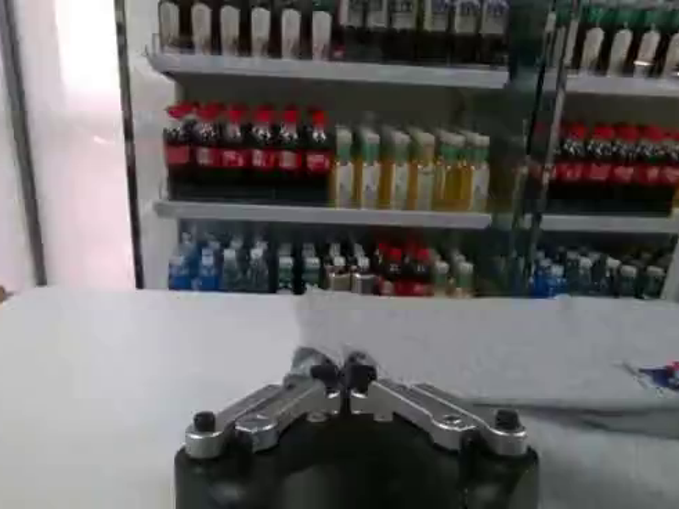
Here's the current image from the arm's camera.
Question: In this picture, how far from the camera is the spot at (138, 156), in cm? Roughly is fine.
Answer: 106

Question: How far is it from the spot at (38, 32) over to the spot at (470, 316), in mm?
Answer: 1857

